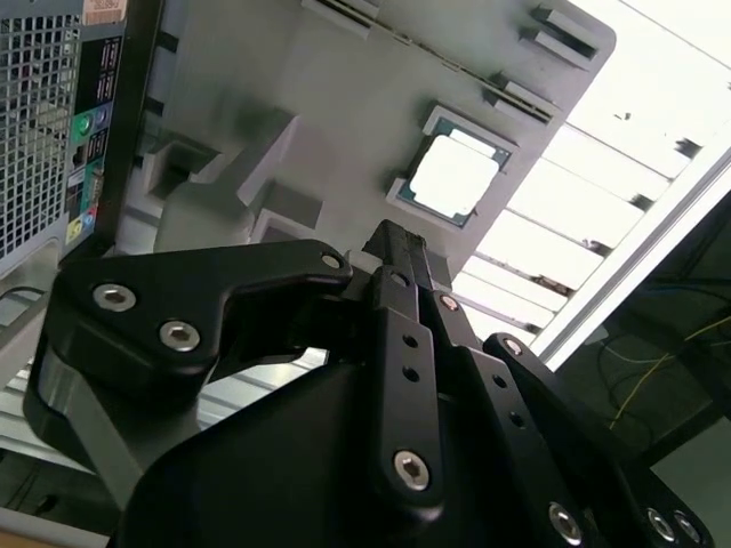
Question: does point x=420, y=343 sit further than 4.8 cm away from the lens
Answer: Yes.

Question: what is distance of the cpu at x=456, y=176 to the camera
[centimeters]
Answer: 27

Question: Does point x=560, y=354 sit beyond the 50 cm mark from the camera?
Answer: No.

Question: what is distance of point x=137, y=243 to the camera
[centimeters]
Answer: 33

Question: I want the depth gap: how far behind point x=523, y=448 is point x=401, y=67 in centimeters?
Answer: 18

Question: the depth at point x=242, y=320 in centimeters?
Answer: 10

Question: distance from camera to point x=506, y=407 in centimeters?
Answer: 9

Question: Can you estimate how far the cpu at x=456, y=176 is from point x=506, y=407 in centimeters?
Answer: 20

